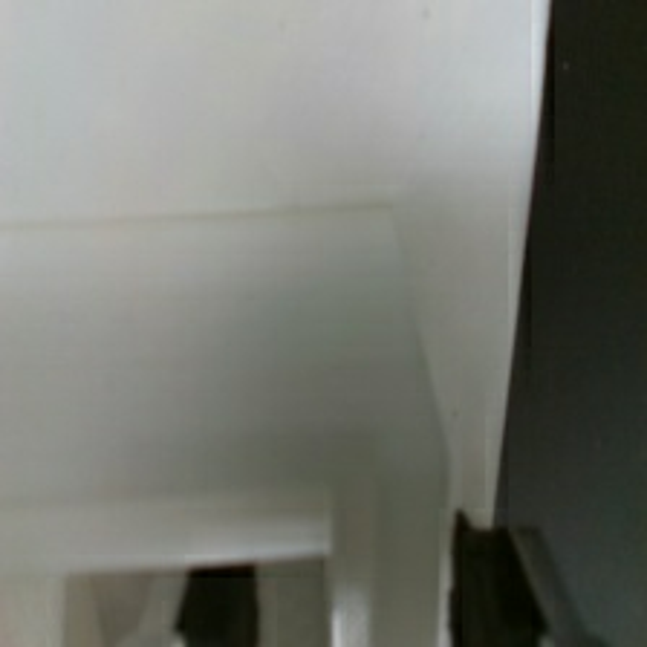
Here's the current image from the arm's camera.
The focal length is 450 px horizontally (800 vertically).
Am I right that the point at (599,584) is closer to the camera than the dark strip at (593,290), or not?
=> no
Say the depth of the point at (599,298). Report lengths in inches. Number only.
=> 4.3
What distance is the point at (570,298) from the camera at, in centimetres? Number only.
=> 10.8
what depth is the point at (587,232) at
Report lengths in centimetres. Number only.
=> 10.3
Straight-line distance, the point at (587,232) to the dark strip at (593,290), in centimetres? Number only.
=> 0.9
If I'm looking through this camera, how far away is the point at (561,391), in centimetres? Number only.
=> 11.5
